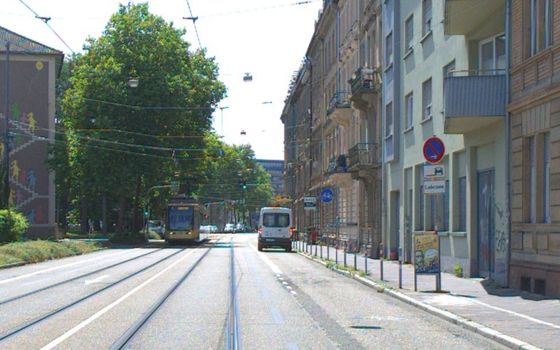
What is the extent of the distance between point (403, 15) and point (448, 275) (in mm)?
13374

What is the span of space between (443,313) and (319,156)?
58164 mm

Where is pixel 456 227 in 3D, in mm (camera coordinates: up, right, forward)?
(-1537, 5359, 30520)

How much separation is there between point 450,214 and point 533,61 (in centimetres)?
913

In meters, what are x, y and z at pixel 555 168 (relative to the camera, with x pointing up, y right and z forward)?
(0.12, 5.73, 21.00)

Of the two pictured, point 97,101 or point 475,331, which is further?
point 97,101

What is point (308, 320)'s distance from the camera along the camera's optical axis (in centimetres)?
1640

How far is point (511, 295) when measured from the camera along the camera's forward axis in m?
21.8

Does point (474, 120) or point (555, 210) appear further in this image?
point (474, 120)

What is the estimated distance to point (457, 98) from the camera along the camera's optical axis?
80.8 feet

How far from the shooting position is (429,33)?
3400 centimetres

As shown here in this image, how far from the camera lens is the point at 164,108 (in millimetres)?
72535

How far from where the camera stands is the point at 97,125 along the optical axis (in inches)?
2741

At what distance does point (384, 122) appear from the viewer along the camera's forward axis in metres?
42.5

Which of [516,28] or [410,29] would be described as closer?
[516,28]

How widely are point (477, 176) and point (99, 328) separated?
53.1 feet

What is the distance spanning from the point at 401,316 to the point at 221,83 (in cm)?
6342

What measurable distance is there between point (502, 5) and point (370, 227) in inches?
980

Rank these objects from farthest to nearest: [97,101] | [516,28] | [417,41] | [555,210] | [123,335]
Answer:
[97,101]
[417,41]
[516,28]
[555,210]
[123,335]

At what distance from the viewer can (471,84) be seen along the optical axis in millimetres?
24595

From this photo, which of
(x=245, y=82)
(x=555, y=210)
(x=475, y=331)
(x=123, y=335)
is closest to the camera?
(x=123, y=335)

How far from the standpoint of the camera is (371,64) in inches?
1899

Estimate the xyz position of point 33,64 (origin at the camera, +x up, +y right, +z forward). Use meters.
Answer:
(8.17, -19.11, 77.35)
